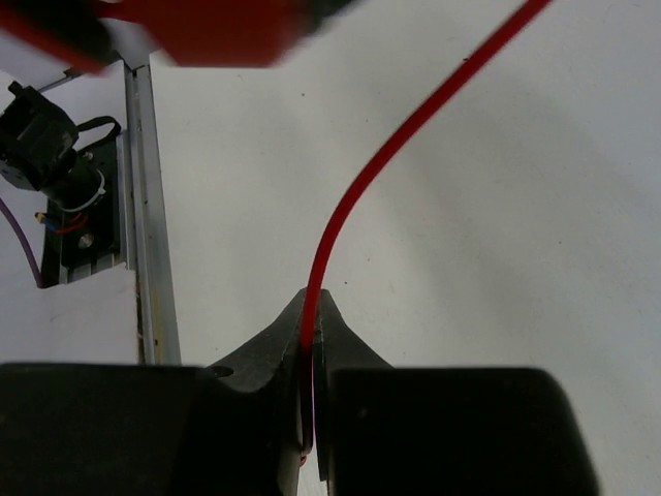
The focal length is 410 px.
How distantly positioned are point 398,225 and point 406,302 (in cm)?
8.1

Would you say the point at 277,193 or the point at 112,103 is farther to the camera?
the point at 112,103

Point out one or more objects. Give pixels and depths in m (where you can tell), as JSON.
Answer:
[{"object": "metal rail", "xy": [145, 206], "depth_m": 0.500}, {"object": "cable", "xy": [356, 196]}, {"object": "blurred red headphones", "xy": [206, 32]}]

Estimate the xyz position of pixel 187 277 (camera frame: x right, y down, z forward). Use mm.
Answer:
(-152, 25, 427)

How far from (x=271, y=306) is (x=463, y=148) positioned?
0.26 meters

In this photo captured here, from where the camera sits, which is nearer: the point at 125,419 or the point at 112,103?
the point at 125,419

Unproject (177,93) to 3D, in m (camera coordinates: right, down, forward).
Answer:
(-0.228, -0.239, 0.597)

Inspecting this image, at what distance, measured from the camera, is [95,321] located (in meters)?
0.42

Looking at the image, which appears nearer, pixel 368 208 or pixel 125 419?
pixel 125 419

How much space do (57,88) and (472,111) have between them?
0.67 meters

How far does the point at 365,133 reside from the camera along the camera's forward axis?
0.47 m

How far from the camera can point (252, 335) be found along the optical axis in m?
0.38

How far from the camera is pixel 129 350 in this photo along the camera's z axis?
0.40m

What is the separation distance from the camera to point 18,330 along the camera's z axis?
443mm

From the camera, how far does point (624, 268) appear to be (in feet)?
1.09

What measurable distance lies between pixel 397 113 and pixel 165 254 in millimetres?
312

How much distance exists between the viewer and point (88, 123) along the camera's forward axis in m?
0.57

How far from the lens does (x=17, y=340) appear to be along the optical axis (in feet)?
1.43
